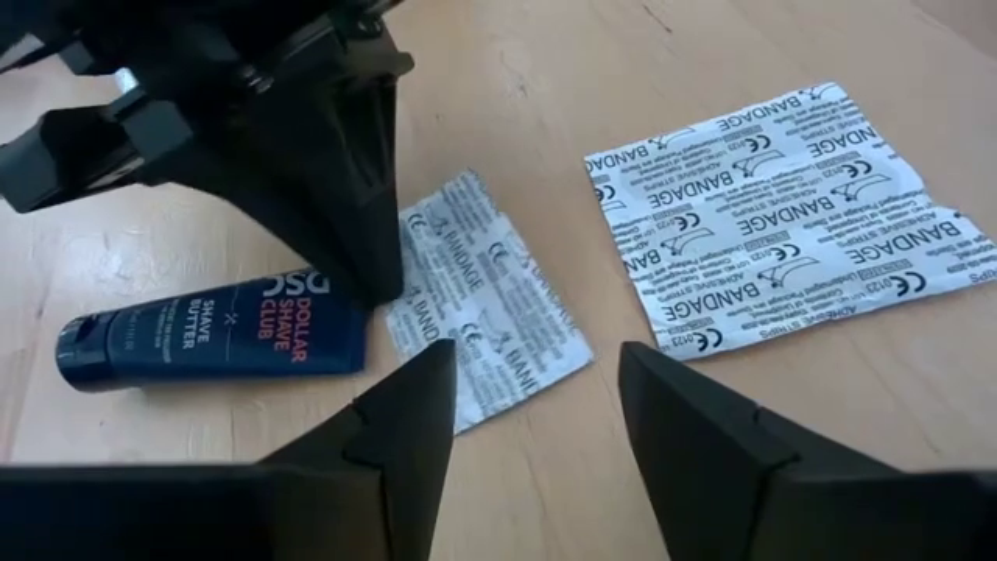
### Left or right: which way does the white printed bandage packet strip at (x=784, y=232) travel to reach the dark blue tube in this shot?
left

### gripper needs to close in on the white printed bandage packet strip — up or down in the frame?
up

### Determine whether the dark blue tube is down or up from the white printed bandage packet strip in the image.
down

